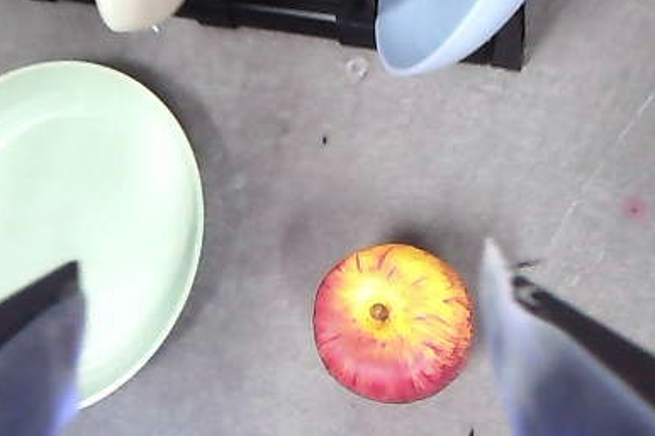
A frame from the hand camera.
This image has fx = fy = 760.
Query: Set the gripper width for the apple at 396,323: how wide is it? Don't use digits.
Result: seven centimetres
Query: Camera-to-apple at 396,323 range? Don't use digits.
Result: thirty-three centimetres
